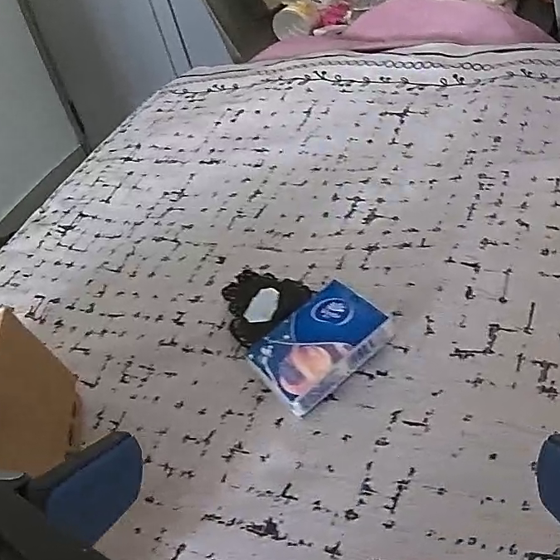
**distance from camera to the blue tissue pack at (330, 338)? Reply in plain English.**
As far as I can tell, the blue tissue pack at (330, 338) is 338mm from the camera.

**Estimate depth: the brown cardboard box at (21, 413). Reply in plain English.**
Seen from the camera, the brown cardboard box at (21, 413) lies at a depth of 310mm.

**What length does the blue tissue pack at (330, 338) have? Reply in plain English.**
Based on the photo, the length of the blue tissue pack at (330, 338) is estimated at 72mm.

